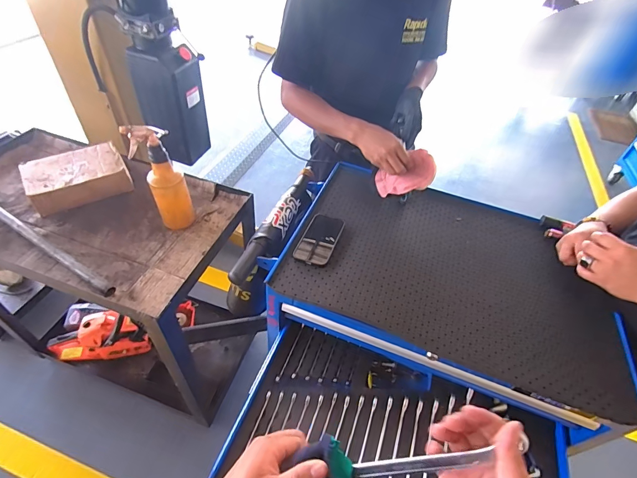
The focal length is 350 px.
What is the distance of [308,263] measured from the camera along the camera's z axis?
70.8 centimetres

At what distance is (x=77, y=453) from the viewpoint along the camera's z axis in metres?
1.33

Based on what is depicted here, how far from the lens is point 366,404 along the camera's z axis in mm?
679

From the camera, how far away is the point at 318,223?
0.78 metres

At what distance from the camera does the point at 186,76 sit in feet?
4.01

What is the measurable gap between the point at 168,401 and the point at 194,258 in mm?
912

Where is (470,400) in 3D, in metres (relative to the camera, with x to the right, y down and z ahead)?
(0.307, 0.326, 0.700)

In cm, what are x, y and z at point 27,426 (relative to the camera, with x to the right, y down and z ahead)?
(-112.4, 72.5, 134.2)

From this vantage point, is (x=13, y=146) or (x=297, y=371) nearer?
(x=297, y=371)

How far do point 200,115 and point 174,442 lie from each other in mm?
1321

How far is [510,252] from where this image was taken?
31.60 inches

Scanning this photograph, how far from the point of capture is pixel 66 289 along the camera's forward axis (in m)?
0.82

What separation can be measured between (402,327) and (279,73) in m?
0.72

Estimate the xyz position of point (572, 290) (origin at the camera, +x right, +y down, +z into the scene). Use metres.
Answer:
(0.542, 0.109, 0.736)

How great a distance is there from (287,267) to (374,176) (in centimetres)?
37.6

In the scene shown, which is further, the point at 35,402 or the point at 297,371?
the point at 35,402

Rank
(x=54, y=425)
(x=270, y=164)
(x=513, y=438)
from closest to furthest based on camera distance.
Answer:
(x=513, y=438)
(x=54, y=425)
(x=270, y=164)

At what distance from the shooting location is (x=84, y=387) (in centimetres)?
141.9

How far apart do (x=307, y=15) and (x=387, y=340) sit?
0.75 meters

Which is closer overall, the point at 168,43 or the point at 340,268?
the point at 340,268

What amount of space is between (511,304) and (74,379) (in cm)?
163.8

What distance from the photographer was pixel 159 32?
3.660ft

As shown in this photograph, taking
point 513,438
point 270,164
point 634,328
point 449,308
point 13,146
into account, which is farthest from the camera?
point 270,164
